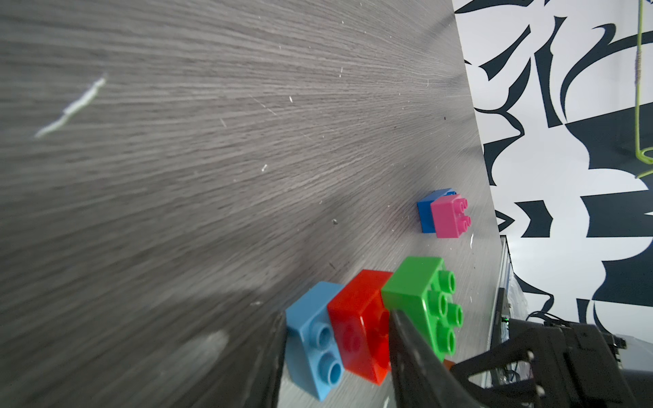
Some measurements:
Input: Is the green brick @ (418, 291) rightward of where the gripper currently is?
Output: yes
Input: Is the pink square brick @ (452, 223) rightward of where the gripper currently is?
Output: yes
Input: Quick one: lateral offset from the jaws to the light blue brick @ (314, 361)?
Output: I'd say 0.6 centimeters left.
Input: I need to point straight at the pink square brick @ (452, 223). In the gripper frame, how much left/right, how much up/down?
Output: It's 10.8 centimeters right and 2.4 centimeters down.
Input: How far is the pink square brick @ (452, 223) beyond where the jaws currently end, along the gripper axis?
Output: Roughly 11.0 centimeters ahead of the tips.
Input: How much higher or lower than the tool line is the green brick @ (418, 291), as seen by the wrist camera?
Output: The green brick @ (418, 291) is 2.0 centimeters up.
